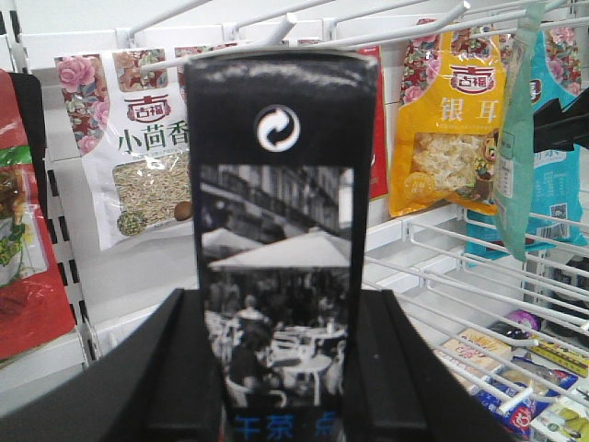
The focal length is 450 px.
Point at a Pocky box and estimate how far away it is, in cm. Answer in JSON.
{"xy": [281, 120], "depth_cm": 7.4}
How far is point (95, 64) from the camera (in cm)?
39.3
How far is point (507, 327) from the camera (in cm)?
97.5
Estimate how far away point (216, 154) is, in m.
0.07
